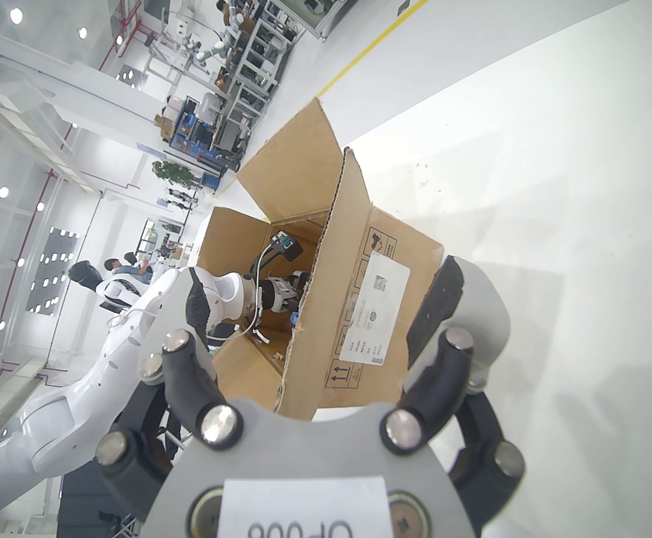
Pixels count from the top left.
Along the depth axis, the surface at (159, 45) lies beyond the surface at (243, 23) by 0.8 metres.
Measured from the camera, the farther of the surface at (59, 356) and the surface at (315, 61) is the surface at (59, 356).
The depth offset of the surface at (77, 208) relative to the surface at (245, 261) is 4.9 metres.
The surface at (59, 356) and the surface at (557, 276) sit about 7.9 metres from each other.
